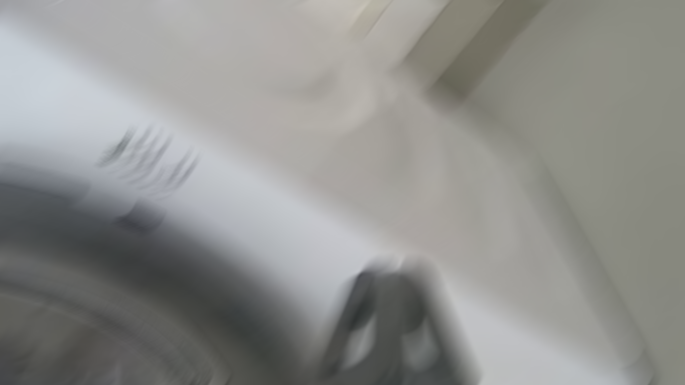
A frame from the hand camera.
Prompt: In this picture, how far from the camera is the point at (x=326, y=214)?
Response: Around 39.7 cm

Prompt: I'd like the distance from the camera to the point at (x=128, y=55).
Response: Around 37.7 cm

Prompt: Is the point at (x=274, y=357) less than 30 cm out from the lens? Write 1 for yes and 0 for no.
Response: 0

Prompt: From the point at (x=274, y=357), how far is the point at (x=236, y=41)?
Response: Around 24.8 cm

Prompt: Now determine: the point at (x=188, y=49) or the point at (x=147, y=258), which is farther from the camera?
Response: The point at (x=188, y=49)

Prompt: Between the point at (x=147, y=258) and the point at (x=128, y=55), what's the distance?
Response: Around 12.3 cm

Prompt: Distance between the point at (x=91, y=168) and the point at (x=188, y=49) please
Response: Around 11.6 cm

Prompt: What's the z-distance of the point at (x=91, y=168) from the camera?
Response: Around 36.5 cm

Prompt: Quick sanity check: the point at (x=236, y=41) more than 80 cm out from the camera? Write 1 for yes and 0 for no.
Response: 0

